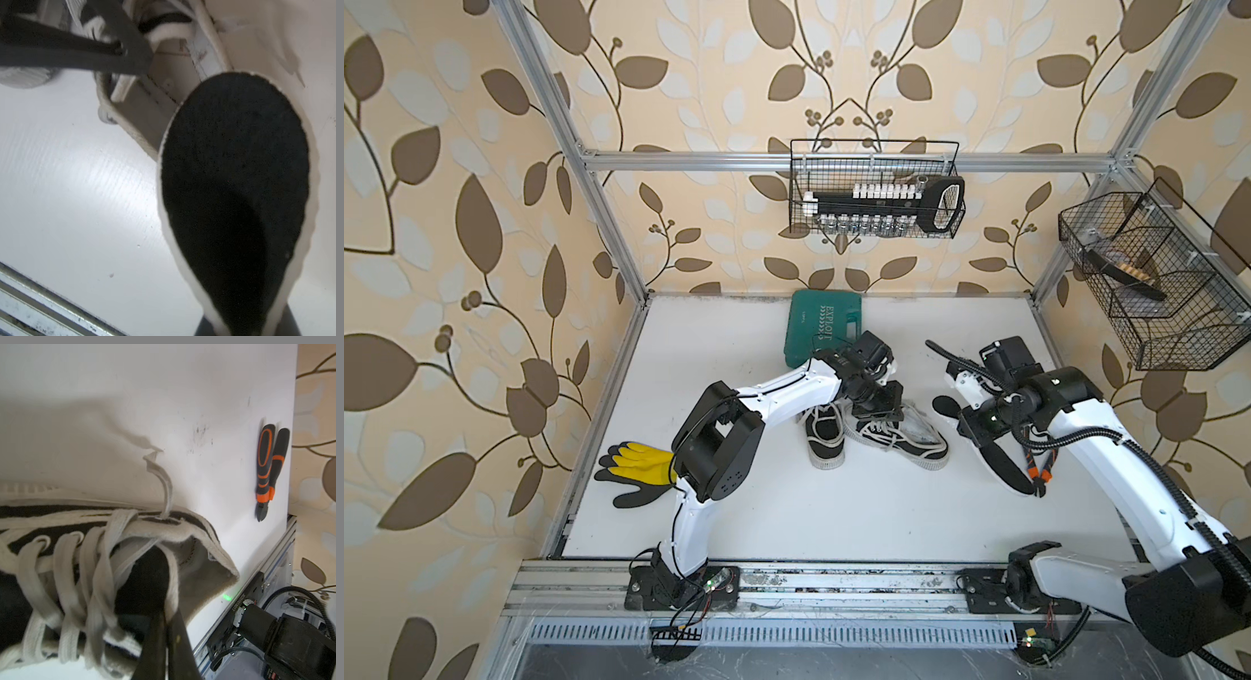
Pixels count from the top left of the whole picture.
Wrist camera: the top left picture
### Does the point at column 7, row 166 sit beyond the 40 cm mark from the camera?
No.

### Does the point at column 25, row 114 lie beyond 40 cm of the camera?
No.

### distance from camera to the point at column 335, row 16?
Around 19.8 cm.

### How distant is the point at column 335, row 16 from the point at column 7, row 166?
Around 34.7 cm.

### How far into the scene is the point at column 108, row 203, counting from the camera?
Around 28.9 cm.

### Report the depth value at the point at column 62, row 152.
Around 29.7 cm.

### How far does the camera sit from the point at column 37, row 246?
Around 32.0 cm.

### What's the distance to the point at column 105, row 305 from the camera position?
Around 30.5 cm.

